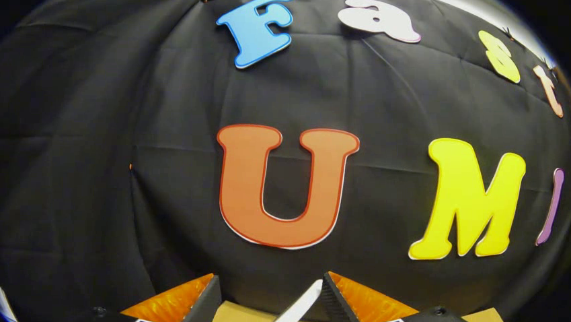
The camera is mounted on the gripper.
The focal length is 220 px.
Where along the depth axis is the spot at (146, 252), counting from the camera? About 18.2 in.
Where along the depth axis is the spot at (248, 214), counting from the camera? About 17.0 in.
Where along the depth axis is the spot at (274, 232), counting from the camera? About 16.3 in.
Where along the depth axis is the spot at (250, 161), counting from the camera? About 17.6 in.
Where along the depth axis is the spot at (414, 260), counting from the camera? About 13.4 in.
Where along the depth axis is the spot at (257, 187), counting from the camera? About 17.1 in.
